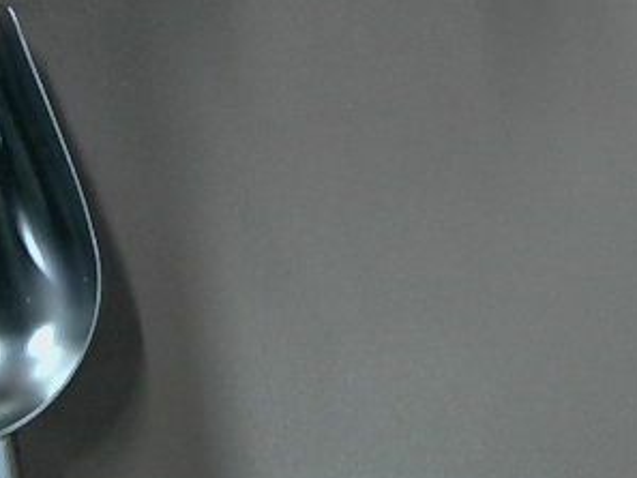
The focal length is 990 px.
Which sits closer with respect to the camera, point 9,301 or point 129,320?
point 9,301

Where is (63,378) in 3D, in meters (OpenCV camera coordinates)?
(-0.079, 0.043, 0.310)

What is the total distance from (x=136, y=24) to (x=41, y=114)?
1.75 inches

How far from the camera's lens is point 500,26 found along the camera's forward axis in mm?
333

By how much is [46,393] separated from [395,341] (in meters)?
0.118

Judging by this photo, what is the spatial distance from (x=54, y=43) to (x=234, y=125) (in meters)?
0.068

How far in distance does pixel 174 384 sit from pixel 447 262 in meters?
0.105

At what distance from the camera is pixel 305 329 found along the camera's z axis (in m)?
0.348

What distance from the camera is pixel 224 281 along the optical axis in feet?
1.137

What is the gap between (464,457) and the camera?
0.351m

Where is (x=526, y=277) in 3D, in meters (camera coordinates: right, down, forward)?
(0.072, 0.013, 0.343)

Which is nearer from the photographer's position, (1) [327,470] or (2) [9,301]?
(2) [9,301]

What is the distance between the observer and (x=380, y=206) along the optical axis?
0.342 meters

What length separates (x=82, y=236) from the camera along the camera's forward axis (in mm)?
326

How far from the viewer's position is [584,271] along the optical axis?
0.342 meters

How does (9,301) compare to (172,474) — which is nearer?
(9,301)

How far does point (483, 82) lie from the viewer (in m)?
0.336

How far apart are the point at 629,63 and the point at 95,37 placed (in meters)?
0.182

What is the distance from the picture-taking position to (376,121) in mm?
338

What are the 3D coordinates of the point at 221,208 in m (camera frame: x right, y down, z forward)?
(-0.033, -0.010, 0.343)

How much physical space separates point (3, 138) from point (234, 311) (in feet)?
0.321
